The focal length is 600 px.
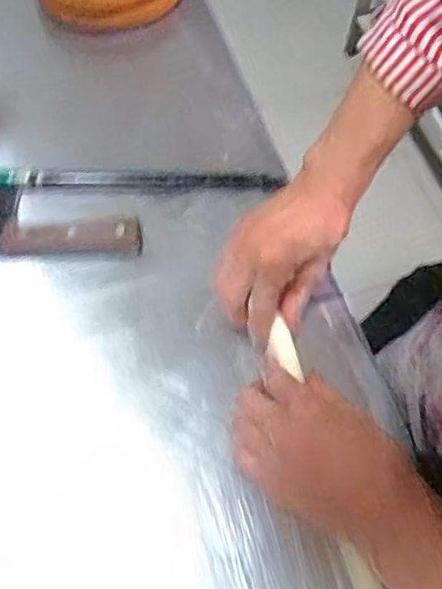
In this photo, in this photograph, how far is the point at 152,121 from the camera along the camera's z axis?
615 millimetres

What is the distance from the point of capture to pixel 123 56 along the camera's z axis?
25.61 inches

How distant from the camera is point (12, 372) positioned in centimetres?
48.2

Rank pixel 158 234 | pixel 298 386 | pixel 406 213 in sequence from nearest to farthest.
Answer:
pixel 298 386 < pixel 158 234 < pixel 406 213

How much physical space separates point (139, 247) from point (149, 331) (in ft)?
0.24

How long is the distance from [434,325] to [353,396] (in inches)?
3.97

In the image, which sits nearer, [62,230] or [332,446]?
[332,446]

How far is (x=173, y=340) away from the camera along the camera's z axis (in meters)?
0.50

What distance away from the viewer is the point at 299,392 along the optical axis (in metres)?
0.42

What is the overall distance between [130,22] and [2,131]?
204mm

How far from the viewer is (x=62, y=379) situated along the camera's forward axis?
1.590 ft

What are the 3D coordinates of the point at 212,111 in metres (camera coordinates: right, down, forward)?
(-0.009, -0.197, 0.617)

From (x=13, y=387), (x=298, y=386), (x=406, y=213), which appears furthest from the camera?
(x=406, y=213)

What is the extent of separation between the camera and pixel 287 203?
0.44 meters

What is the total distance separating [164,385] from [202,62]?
1.224 feet

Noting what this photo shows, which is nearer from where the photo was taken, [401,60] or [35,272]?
[401,60]

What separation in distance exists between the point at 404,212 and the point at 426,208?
0.102ft

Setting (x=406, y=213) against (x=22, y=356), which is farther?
(x=406, y=213)

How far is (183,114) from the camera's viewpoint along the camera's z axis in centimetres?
61.9

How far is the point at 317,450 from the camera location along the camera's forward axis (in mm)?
404

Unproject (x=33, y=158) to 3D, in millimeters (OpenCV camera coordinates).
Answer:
(-174, -127, 543)

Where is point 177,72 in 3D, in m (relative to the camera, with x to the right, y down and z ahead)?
(-0.050, -0.255, 0.654)

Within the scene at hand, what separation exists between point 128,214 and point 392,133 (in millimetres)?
245
